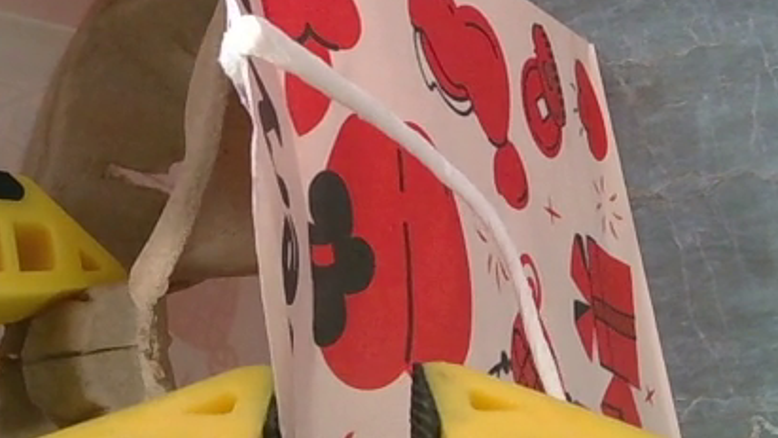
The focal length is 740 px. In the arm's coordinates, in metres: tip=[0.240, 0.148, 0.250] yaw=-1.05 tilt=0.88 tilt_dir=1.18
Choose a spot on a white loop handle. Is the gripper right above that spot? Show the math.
White loop handle: pixel (252, 36)
Where the gripper would land: (720, 311)
Gap right in the picture ~ -0.008 m
Gap up in the picture ~ 0.046 m
Picture right, in the arm's axes = (cos(yaw), sin(yaw)) = (cos(-1.05), sin(-1.05)) = (0.498, -0.867)
Picture up, in the arm's axes = (-sin(yaw), cos(yaw)) = (0.867, 0.498)
Move = gap right * picture right + gap up * picture up = -0.008 * (0.498, -0.867) + 0.046 * (0.867, 0.498) = (0.036, 0.030) m
Goal = tip + move = (0.240, 0.148) + (0.036, 0.030) = (0.276, 0.178) m
Distance to move = sqrt(0.036**2 + 0.030**2) = 0.047 m
Lined up (within 0.02 m)? 0.047 >= 0.02, so no
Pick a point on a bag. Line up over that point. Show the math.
Bag: pixel (438, 181)
Where the gripper would land: (720, 311)
Gap right in the picture ~ -0.015 m
Gap up in the picture ~ 0.033 m
Picture right, in the arm's axes = (cos(yaw), sin(yaw)) = (cos(-1.05), sin(-1.05)) = (0.498, -0.867)
Picture up, in the arm's axes = (-sin(yaw), cos(yaw)) = (0.867, 0.498)
Move = gap right * picture right + gap up * picture up = -0.015 * (0.498, -0.867) + 0.033 * (0.867, 0.498) = (0.021, 0.029) m
Goal = tip + move = (0.240, 0.148) + (0.021, 0.029) = (0.261, 0.177) m
Distance to move = sqrt(0.021**2 + 0.029**2) = 0.036 m
Lined up before moving (within 0.02 m)? 0.036 >= 0.02, so no
